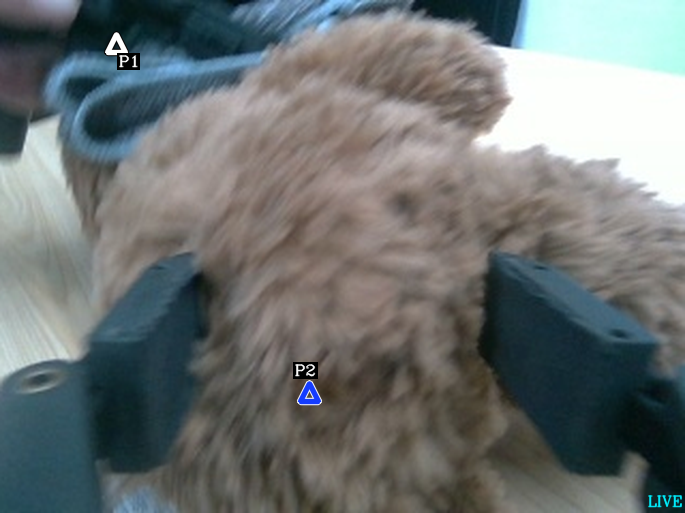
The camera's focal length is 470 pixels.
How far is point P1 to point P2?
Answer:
170 mm.
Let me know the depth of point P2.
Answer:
80 mm.
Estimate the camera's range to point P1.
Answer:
179 mm.
